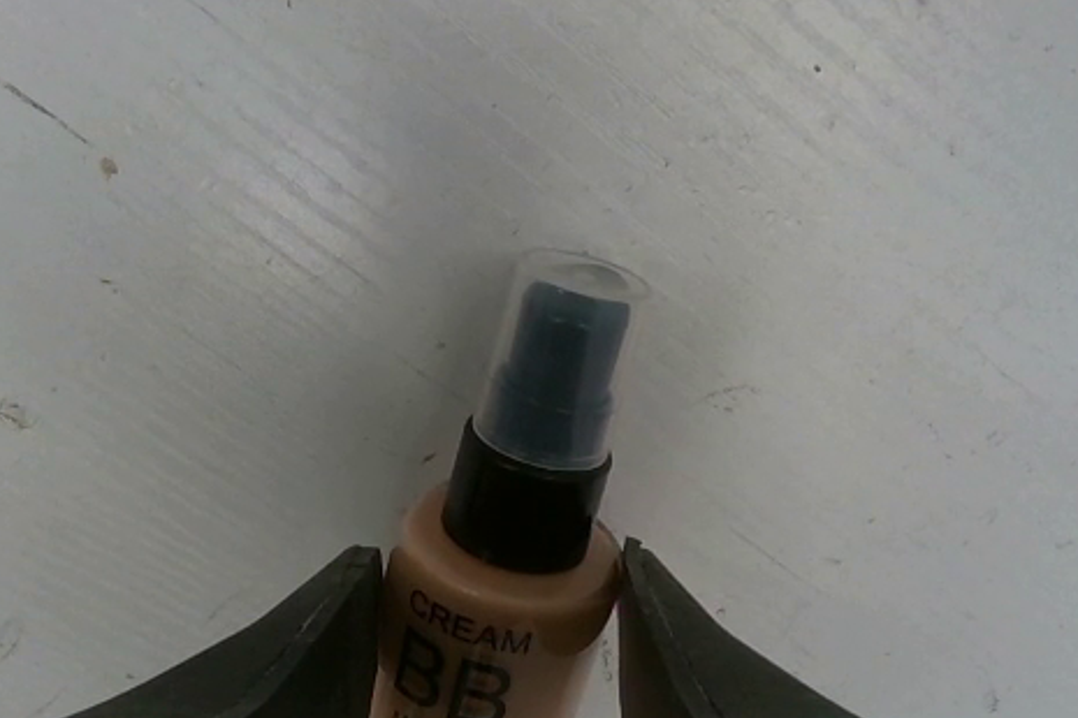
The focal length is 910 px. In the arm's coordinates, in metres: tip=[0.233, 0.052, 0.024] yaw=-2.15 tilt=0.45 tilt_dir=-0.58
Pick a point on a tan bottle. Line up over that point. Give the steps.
Tan bottle: pixel (504, 568)
Spot straight below the gripper: (500, 566)
Gap right in the image ≈ 0.002 m
Gap up in the image ≈ 0.010 m
Image right, in the arm's axes = (cos(yaw), sin(yaw)) = (cos(-2.15), sin(-2.15)) = (-0.547, -0.837)
Image up, in the arm's axes = (-sin(yaw), cos(yaw)) = (0.837, -0.547)
Move = gap right * image right + gap up * image up = 0.002 * (-0.547, -0.837) + 0.010 * (0.837, -0.547) = (0.007, -0.007) m
Target = tip + move = (0.233, 0.052) + (0.007, -0.007) = (0.240, 0.045) m
Distance to move = sqrt(0.007^2 + (-0.007)^2) = 0.010 m
Lined up before moving (within 0.02 m)? 0.010 < 0.02, so yes
